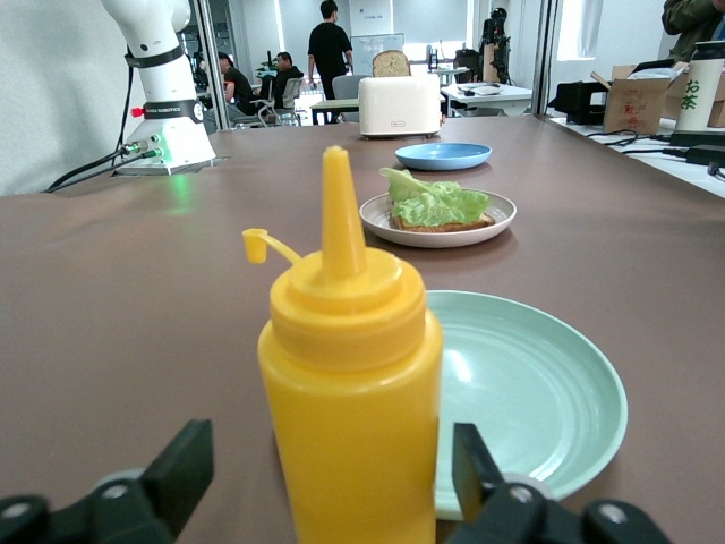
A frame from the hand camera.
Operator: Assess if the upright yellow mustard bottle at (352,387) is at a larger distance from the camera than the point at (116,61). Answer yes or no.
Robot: no
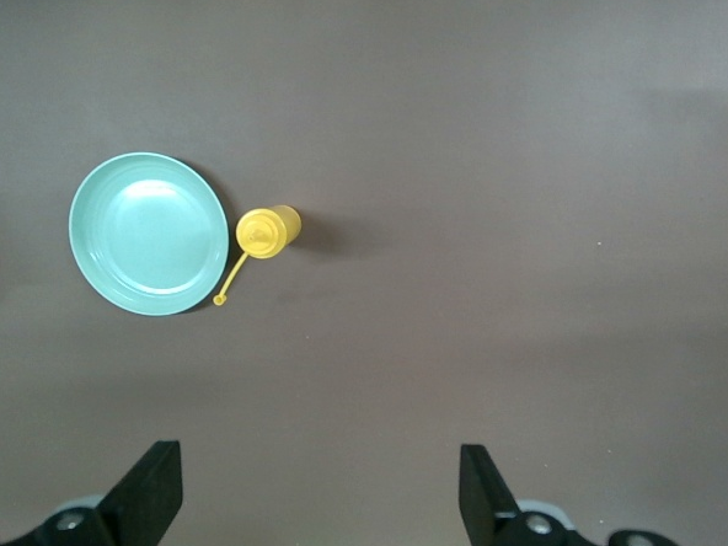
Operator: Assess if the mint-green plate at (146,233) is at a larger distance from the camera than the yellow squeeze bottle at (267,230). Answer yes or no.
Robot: yes
